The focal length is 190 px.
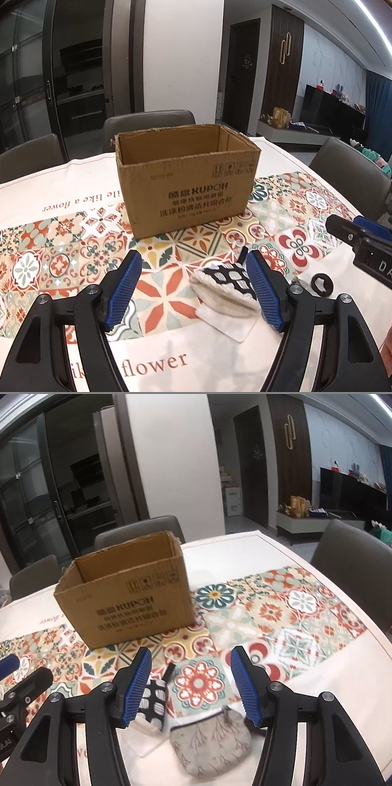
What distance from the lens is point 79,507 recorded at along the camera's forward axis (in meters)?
2.925

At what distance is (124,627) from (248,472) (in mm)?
3449

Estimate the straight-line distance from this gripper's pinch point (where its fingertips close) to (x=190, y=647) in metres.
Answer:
0.204

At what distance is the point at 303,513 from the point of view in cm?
201.8

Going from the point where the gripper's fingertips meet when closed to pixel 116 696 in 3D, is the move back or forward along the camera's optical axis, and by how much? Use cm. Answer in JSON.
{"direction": "back", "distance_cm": 5.8}

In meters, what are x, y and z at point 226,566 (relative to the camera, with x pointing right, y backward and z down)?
(0.088, -0.530, -0.069)

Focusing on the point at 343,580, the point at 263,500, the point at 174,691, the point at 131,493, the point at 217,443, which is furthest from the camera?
the point at 217,443

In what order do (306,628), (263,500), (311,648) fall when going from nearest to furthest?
(311,648), (306,628), (263,500)

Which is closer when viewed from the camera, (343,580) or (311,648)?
(311,648)

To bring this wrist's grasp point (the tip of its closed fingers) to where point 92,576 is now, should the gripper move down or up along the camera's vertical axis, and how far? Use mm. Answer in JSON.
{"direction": "up", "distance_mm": 80}

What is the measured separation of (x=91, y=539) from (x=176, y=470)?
8.643 ft

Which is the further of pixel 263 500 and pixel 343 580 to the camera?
pixel 263 500

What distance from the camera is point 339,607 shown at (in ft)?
1.116

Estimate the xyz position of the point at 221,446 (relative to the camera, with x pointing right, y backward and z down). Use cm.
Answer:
(54.0, -292.7, -292.5)

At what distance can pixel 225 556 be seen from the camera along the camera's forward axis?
58.3cm

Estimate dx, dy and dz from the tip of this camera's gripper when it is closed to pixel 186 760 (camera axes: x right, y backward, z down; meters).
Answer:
(-0.007, -0.026, 0.158)

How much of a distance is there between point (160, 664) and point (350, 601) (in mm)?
460

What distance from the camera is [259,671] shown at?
0.087 metres

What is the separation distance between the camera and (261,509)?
9.144 feet

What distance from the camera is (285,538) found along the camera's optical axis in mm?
2379

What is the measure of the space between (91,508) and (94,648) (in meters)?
3.341

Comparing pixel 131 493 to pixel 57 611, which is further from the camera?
pixel 131 493

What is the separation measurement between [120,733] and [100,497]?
12.593 ft

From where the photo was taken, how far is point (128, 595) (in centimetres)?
28.5

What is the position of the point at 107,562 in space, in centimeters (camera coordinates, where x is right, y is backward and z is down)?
(-19.8, -38.6, -6.4)

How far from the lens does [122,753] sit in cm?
17.2

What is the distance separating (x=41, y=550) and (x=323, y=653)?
6.783 feet
